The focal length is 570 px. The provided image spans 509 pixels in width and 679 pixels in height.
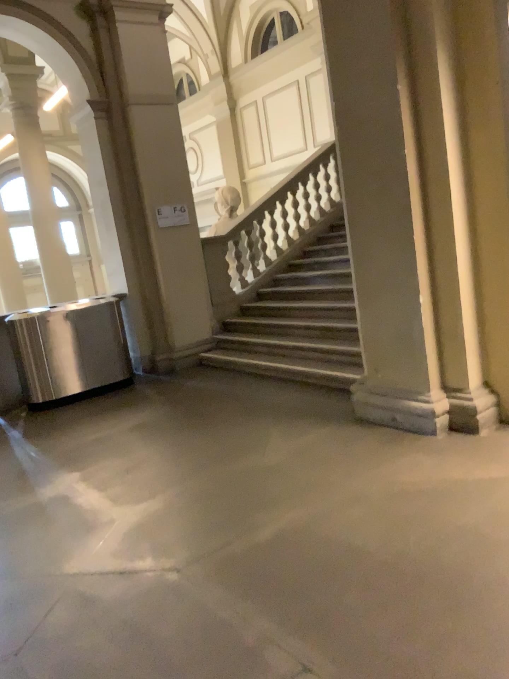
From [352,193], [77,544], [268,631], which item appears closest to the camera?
[268,631]

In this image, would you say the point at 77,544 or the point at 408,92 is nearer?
the point at 77,544

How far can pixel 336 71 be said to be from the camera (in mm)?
3713

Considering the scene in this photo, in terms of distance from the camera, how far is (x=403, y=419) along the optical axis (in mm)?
3828

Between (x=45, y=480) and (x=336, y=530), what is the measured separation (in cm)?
217

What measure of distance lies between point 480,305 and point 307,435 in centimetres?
144

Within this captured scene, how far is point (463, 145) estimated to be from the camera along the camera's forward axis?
3475 mm

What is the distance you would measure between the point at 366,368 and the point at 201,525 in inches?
70.2

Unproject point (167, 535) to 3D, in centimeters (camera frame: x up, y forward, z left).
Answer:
(-101, 288, 45)

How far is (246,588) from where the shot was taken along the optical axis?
2.33 meters

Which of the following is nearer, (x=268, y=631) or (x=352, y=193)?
(x=268, y=631)

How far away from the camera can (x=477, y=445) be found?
3.41 m

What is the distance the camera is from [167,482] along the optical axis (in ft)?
11.6

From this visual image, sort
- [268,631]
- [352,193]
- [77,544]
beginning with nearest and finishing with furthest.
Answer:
[268,631] < [77,544] < [352,193]

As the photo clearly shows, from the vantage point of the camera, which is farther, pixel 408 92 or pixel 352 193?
pixel 352 193

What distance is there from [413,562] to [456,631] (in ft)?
1.38

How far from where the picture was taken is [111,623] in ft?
7.40

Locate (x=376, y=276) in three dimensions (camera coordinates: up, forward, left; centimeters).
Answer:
(42, 385, -82)

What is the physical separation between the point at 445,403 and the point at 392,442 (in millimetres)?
427

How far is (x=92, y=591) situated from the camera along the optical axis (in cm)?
249

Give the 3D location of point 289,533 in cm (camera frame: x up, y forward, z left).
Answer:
(-94, 272, -16)

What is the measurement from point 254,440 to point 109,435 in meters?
1.32

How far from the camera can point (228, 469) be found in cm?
360
